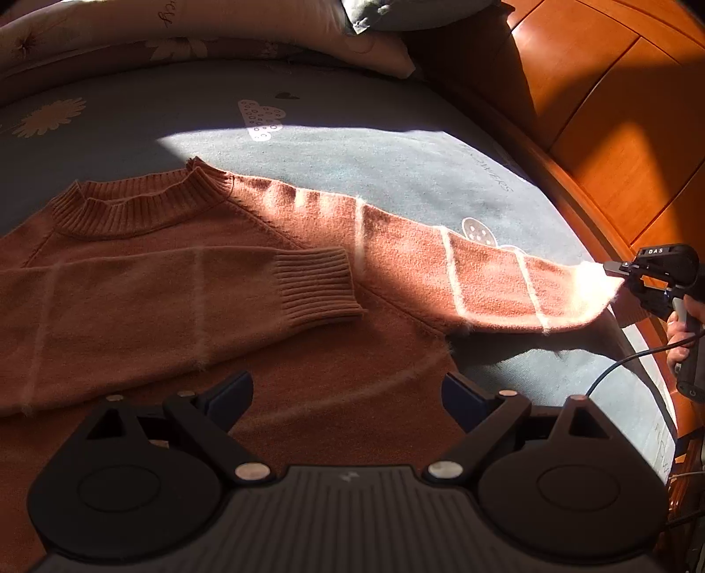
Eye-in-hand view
Q: Compare the depth of the bed at <396, 154> and the rust sweater at <176, 287>; which is closer to the camera?
A: rust sweater
Q: Which is farther away in this picture, the surface at <421, 75> or the surface at <228, 462>?
A: surface at <421, 75>
Q: Is the surface at <494, 318> at less than 100 millimetres from the camera? Reply YES or NO.
A: NO
Q: I'd like the distance from the camera to the surface at <493, 367>. I need it in mm. Digits only.
A: 278
Q: So is the surface at <407, 258> further from the camera than 600 millimetres, would you say? Reply YES or NO.
A: NO
